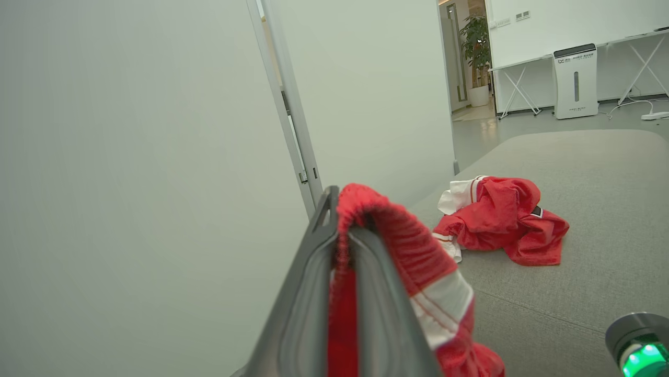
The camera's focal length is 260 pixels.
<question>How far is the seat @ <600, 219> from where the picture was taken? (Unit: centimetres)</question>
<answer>It's roughly 43.3 centimetres from the lens.</answer>
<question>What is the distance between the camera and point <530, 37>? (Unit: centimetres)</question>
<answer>Estimated at 289.8 centimetres.</answer>
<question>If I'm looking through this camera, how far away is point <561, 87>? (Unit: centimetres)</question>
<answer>It's about 269.4 centimetres away.</answer>
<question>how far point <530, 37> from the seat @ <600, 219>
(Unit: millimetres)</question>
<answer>3534 millimetres or so.</answer>
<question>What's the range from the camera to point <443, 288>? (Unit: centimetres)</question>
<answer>8.3 centimetres, roughly.</answer>
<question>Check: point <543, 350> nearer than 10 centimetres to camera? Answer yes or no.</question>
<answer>No</answer>
